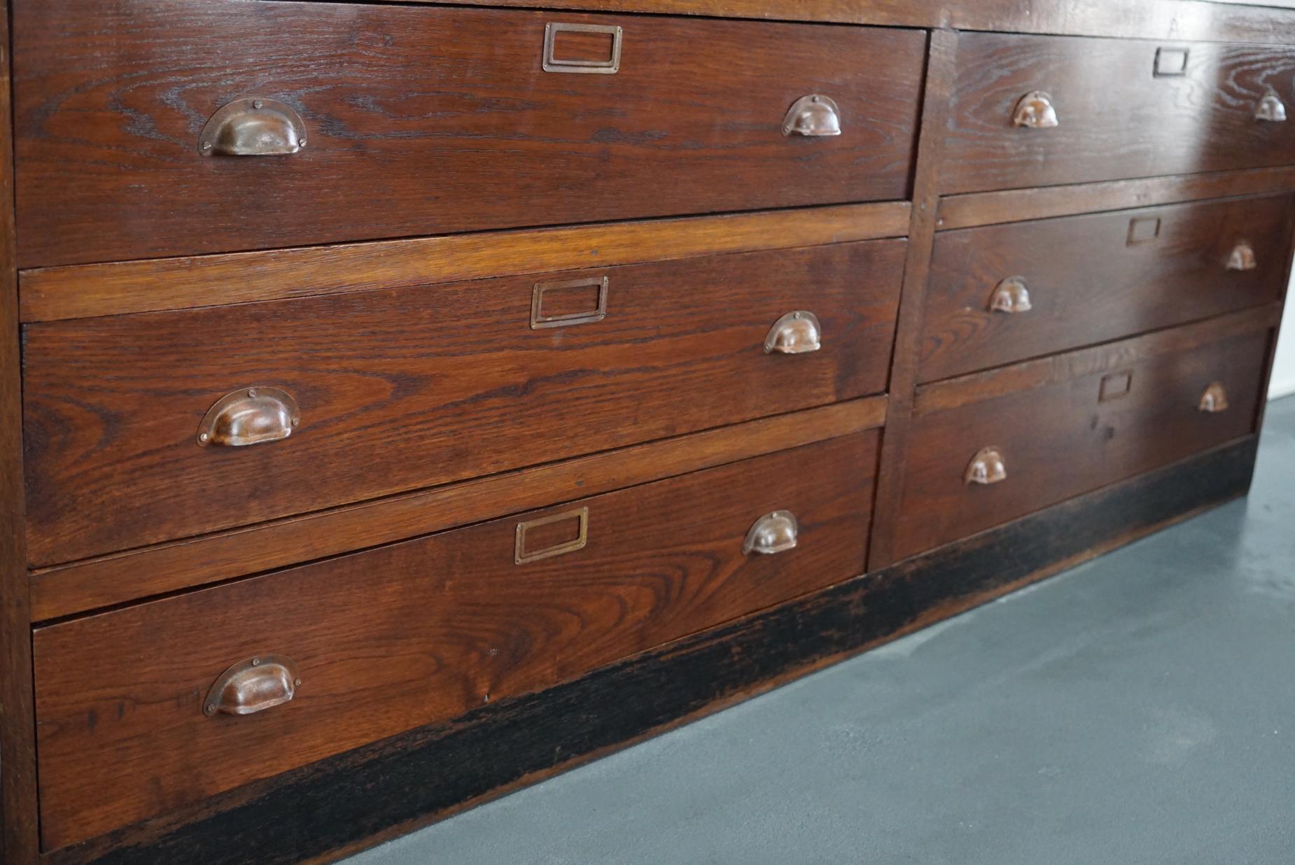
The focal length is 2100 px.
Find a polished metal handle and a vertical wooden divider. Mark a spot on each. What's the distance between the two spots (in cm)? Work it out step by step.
Polished metal handle: pixel (253, 129), depth ≈ 179.3 cm
Vertical wooden divider: pixel (915, 294), depth ≈ 245.2 cm
Difference in the image plane ≈ 65.6 cm
Depth difference = 245.2 − 179.3 = 65.9 cm
Total distance = √(difference in the image plane² + depth difference²) = √(65.6² + 65.9²) = 93.0 cm
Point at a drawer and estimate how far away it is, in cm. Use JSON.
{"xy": [425, 383], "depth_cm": 198.8}
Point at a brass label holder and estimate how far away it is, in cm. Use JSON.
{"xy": [582, 64], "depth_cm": 199.9}
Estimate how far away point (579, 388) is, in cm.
211.7
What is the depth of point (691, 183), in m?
2.143
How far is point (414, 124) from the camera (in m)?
1.903
